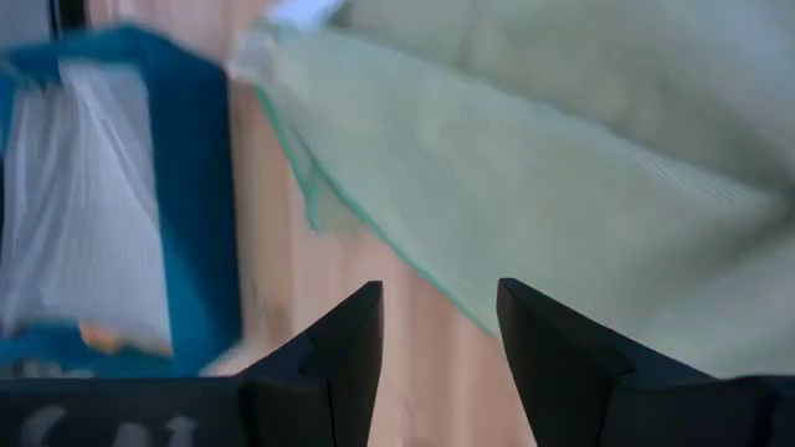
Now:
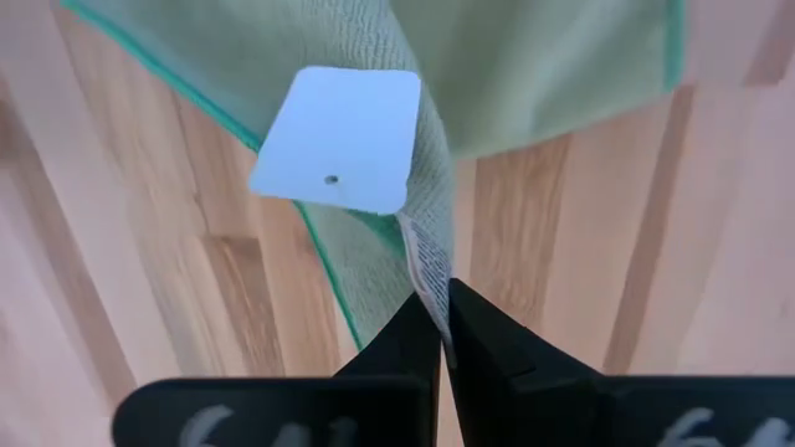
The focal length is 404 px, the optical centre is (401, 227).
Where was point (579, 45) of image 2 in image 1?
out of view
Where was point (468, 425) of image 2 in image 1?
on the gripper
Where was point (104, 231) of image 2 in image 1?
hidden
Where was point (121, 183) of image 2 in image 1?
hidden
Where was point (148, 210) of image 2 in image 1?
hidden
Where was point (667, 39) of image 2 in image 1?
out of view
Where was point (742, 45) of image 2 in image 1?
out of view
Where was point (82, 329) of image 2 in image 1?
out of view
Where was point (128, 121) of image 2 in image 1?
hidden
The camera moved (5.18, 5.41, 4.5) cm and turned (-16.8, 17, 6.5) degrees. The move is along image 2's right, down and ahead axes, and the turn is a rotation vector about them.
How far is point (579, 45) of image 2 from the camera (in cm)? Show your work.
In image 1: out of view, so can't triangulate
Depth ~ 18.2 cm
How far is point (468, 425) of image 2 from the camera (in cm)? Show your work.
In image 1: it moves with the camera, so can't triangulate
Depth ~ 8.0 cm
